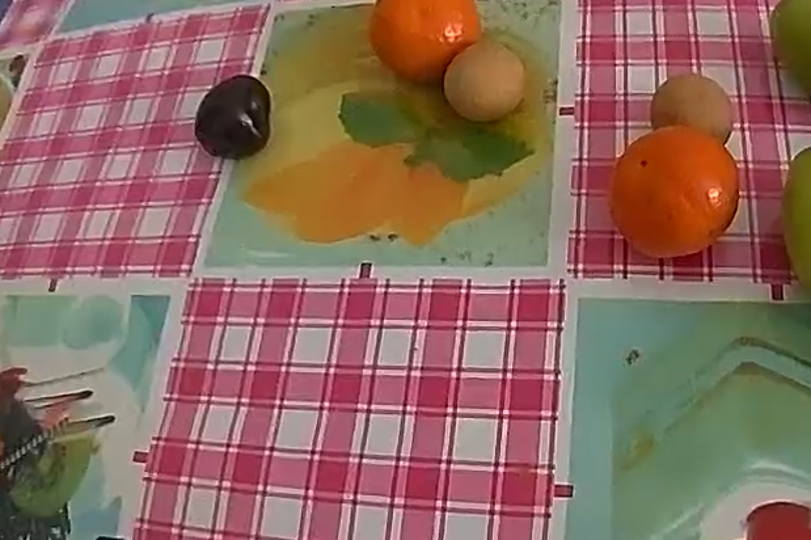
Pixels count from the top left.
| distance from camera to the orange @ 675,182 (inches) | 8.2 |
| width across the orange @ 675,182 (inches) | 1.4 |
